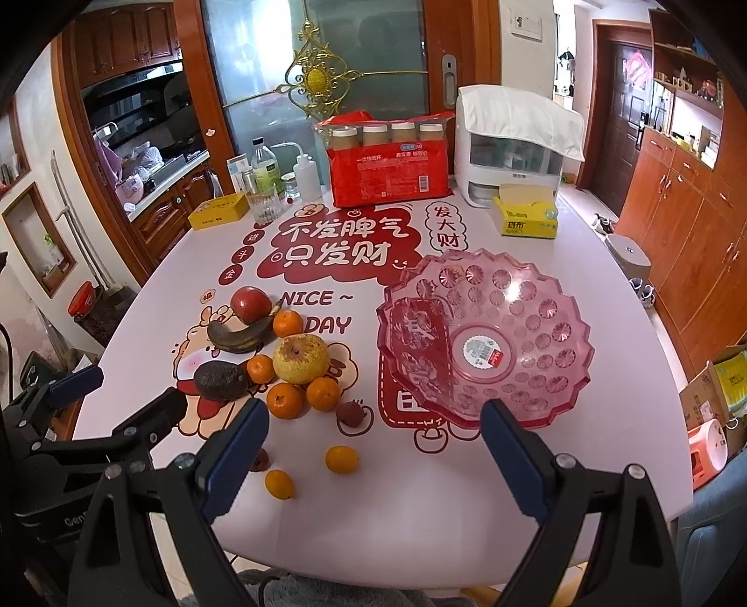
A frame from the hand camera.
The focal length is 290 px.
<question>Given the large speckled yellow pear and the red apple, return the one farther from the camera.</question>
<answer>the red apple</answer>
<question>Is the large speckled yellow pear small enough across to fit a 3 centimetres opening? Return a boolean.</question>
<answer>false</answer>
<question>Based on this photo, what's the distance between the plate at 475,327 and the yellow tissue box at 525,209, in centimeters? Round it. Don't use digits.</question>
<answer>thirty-one centimetres</answer>
<question>Report the point-to-point distance between the large speckled yellow pear at 302,357 and the red apple at 250,302. Give it in centimeters. Round it. Don't use digits.</question>
<answer>fourteen centimetres</answer>
